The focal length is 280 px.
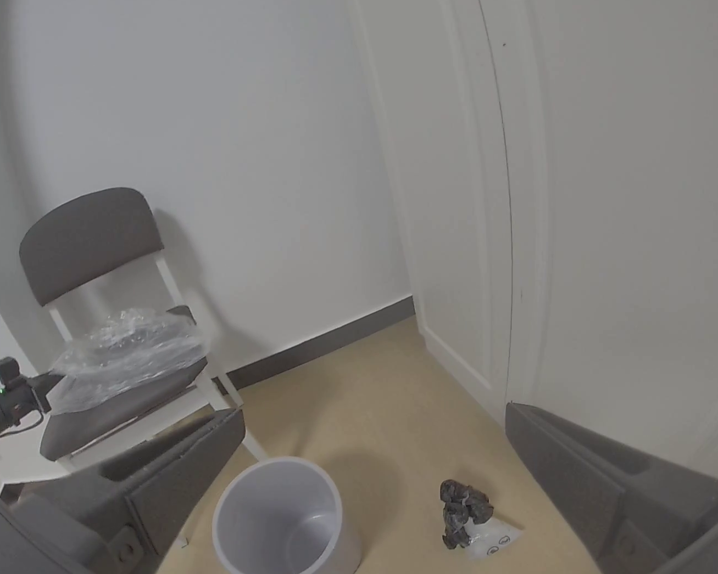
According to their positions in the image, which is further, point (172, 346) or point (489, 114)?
point (172, 346)

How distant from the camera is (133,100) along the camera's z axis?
1.830 feet

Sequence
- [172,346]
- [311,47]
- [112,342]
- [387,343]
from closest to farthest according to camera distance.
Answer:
[172,346]
[112,342]
[311,47]
[387,343]

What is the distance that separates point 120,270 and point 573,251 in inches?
42.45

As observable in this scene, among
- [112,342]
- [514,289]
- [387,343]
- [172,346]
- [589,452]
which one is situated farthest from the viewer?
[387,343]

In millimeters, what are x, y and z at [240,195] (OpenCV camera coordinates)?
(-348, -264, 772)

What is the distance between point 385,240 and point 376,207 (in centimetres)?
12.5

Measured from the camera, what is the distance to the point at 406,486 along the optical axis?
0.58 meters

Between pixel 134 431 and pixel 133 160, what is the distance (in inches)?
27.05

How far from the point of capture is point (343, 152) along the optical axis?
2.707ft

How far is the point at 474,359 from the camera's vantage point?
630 mm

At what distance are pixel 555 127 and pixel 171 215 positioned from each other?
90.0cm

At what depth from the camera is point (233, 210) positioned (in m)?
0.78

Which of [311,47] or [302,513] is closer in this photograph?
[302,513]

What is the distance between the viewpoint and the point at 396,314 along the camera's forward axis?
1137 mm

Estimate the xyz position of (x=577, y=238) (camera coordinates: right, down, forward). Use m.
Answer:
(0.254, -0.054, 0.274)

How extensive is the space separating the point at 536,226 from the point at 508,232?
5.6 cm

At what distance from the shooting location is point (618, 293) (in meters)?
0.24

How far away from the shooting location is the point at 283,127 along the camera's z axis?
2.415 feet

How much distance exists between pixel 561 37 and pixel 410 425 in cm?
83.6

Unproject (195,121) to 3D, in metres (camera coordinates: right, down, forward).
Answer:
(-0.457, -0.450, 0.647)

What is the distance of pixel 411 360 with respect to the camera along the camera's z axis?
0.95 meters

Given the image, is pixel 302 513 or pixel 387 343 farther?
pixel 387 343
